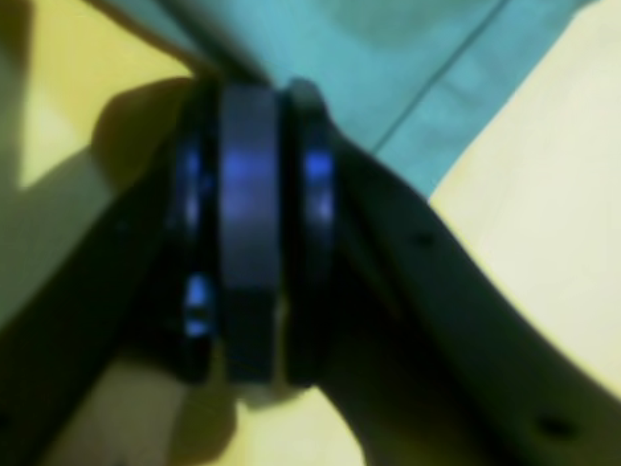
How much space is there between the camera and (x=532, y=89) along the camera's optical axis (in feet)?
0.52

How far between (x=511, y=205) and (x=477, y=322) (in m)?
0.11

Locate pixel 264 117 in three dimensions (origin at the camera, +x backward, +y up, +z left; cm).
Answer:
(-9.4, 1.5, 0.6)

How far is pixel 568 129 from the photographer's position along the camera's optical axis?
0.564ft

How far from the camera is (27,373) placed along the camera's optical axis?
63 mm

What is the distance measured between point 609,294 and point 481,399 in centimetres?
17.8

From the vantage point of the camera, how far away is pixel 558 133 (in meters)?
0.17

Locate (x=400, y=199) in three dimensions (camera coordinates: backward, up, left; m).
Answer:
(-0.092, 0.004, -0.011)

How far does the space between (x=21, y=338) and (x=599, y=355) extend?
209mm

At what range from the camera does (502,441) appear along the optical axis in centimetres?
5.9

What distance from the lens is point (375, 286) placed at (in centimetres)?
8.2

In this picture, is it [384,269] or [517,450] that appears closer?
[517,450]

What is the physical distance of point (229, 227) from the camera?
88 millimetres

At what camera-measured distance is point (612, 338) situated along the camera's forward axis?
0.784 feet

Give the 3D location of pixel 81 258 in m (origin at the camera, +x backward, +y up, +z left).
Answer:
(-0.080, -0.003, 0.026)

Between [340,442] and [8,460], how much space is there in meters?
0.14

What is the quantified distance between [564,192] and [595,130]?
1.7 cm

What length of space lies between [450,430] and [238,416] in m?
0.10

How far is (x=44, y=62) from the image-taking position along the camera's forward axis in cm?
10.4
